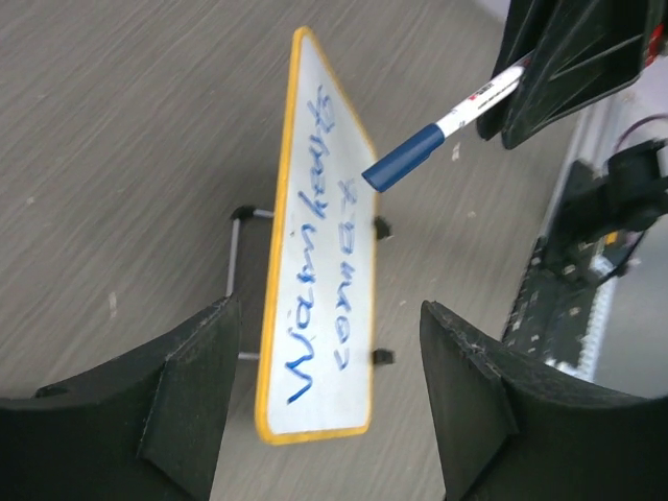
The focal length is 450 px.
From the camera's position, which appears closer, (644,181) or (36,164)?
(36,164)

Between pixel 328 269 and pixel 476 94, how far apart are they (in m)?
0.184

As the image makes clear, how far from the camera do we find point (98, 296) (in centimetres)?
40.6

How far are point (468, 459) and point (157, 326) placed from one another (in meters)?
0.374

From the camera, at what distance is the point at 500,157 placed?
620mm

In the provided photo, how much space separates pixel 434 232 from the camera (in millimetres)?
546

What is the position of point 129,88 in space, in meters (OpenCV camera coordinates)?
(-0.216, -0.172, 0.477)

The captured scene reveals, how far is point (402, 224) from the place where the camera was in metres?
0.534

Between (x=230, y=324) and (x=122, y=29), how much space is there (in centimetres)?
49.2

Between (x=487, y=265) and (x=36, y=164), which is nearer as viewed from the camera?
(x=36, y=164)

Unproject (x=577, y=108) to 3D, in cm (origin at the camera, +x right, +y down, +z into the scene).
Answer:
(12.5, -7.3, 23.0)

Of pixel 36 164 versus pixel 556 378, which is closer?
pixel 556 378

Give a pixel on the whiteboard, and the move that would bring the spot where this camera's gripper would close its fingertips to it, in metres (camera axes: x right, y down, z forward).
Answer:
[332,407], offset (0.001, 0.101, 0.193)

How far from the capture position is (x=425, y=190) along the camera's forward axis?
0.561 m

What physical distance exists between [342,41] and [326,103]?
0.871 ft

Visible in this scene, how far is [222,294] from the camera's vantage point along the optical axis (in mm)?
442

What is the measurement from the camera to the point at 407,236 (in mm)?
532

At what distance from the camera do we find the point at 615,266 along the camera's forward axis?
0.604m
